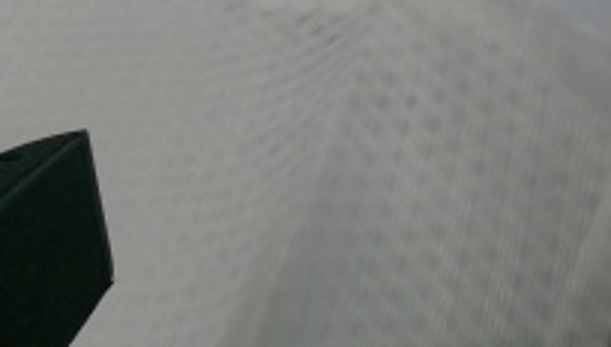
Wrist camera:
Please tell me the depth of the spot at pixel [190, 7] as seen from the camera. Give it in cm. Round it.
Close to 21 centimeters.
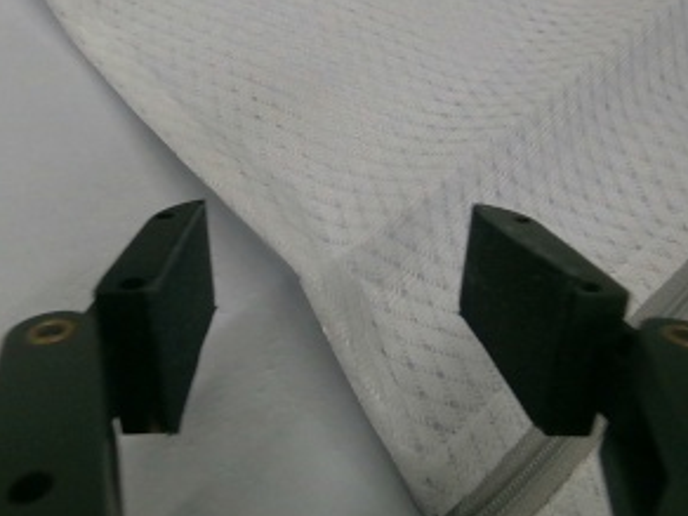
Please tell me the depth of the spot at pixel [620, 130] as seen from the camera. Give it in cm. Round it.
Close to 19 centimeters.
